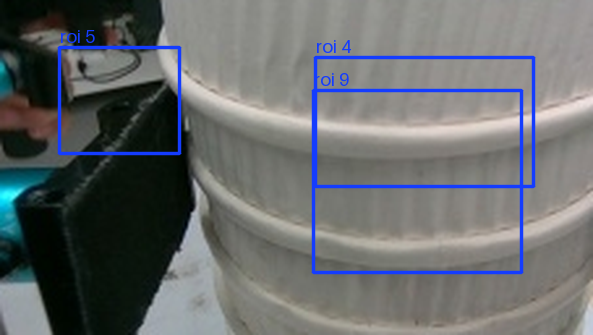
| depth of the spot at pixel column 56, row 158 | 184.8 cm. |
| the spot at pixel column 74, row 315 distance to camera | 7.7 cm. |
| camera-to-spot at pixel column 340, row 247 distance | 7.6 cm. |
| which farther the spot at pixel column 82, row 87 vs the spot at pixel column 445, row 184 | The spot at pixel column 82, row 87. |
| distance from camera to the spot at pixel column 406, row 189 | 7.0 cm. |
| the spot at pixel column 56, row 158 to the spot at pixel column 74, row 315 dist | 190.7 cm. |
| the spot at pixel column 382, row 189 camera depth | 7.1 cm. |
